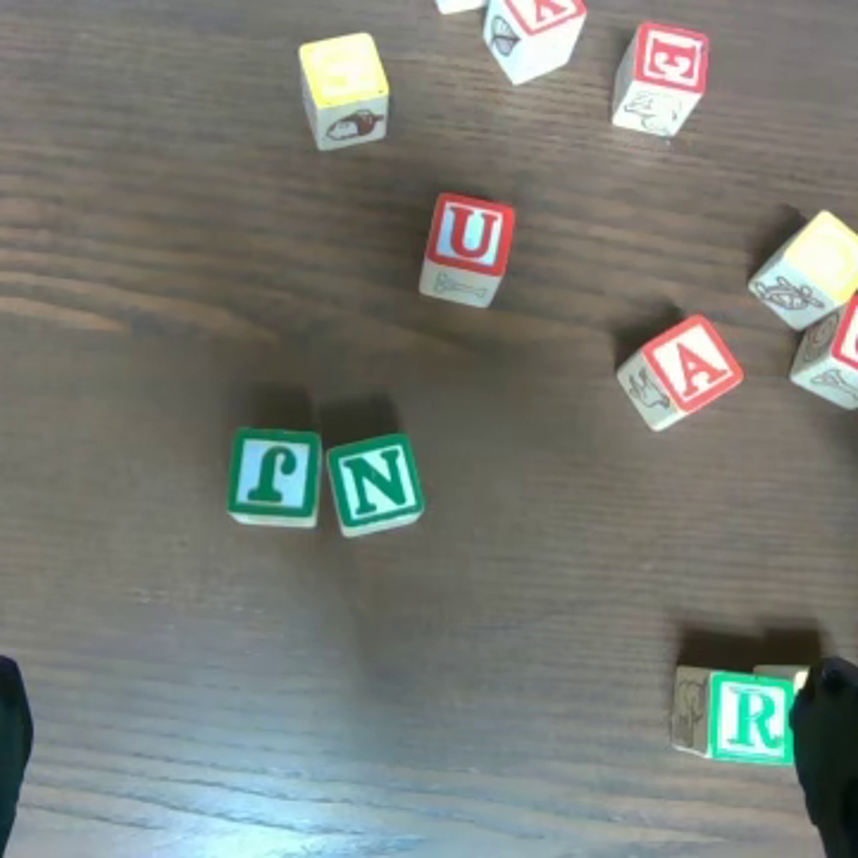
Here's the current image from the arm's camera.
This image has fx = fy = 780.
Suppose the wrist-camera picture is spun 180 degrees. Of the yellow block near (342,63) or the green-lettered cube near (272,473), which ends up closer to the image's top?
The green-lettered cube.
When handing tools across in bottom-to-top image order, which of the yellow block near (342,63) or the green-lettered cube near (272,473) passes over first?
The green-lettered cube.
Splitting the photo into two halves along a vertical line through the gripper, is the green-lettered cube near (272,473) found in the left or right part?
Left.
